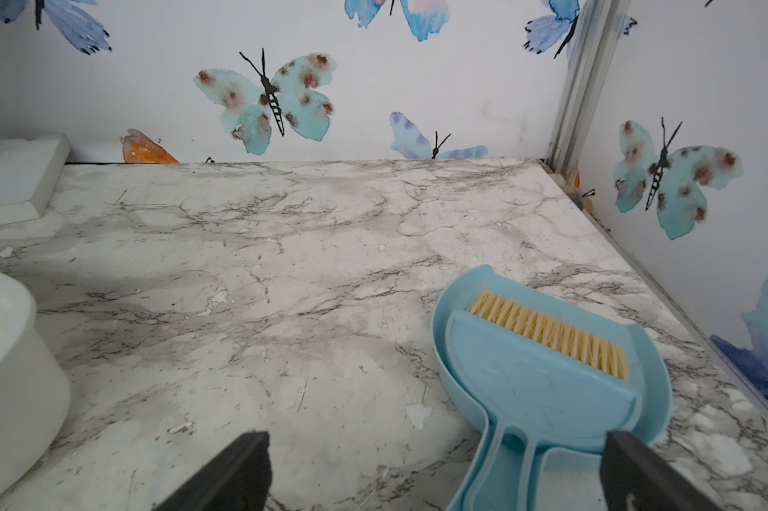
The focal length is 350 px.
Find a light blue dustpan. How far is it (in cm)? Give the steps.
Position in the image: (552, 408)
Endpoints: (467, 418), (668, 420)
Size in pixels = √((668 − 467)² + (420 − 418)²) = 201 px
True size ≈ 10.6 cm
Depth = focal length × true size ÷ size in pixels = 350 × 10.6 ÷ 201 = 18.5 cm
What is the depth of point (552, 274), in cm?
30.0
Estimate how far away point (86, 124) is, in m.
0.385
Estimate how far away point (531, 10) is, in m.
0.402
